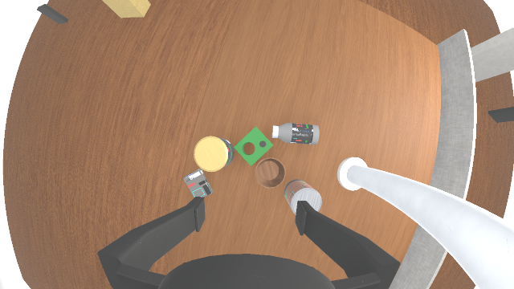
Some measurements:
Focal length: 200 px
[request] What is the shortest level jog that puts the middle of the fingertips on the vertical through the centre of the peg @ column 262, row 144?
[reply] 54 millimeters
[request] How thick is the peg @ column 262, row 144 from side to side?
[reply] 15 millimeters
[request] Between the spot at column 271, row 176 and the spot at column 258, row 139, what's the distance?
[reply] 105 millimeters
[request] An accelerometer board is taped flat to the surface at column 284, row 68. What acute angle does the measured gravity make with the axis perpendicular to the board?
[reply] 0 degrees
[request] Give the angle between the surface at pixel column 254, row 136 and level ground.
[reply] 0 degrees
